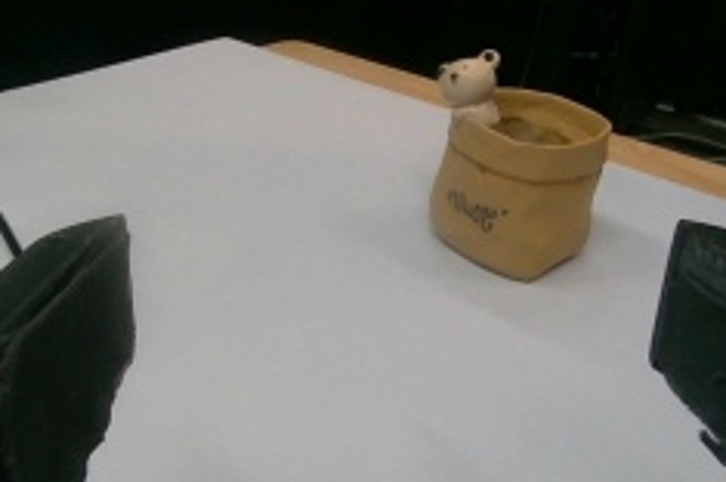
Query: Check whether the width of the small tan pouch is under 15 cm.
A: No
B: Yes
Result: B
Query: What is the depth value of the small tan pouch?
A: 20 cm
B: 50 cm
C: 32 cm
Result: C
